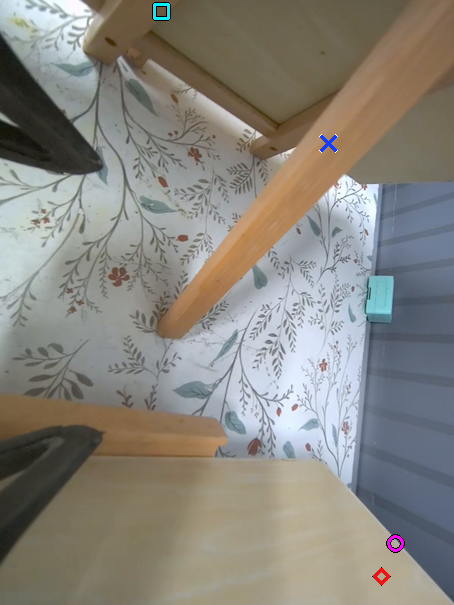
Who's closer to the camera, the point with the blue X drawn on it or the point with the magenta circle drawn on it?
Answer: The point with the blue X drawn on it.
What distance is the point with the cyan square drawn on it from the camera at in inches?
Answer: 5.7 inches.
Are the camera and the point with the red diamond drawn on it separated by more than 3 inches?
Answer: Yes.
